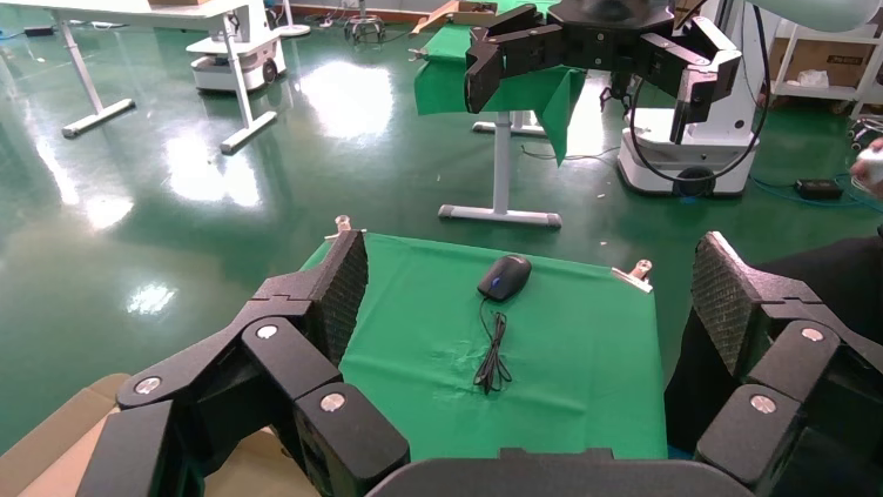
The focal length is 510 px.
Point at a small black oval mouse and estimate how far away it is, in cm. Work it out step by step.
Location: (505, 275)
Opposite edges: (490, 266), (520, 289)
Size in pixels = sqrt((520 - 490)**2 + (289 - 266)**2) = 38 px
Physical size ~ 6.1 cm
Distance from the camera = focal length * physical size / size in pixels = 510 * 6.1 / 38 = 81.9 cm
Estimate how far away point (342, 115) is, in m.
3.49
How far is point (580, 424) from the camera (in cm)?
63.7
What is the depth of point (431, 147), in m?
3.11
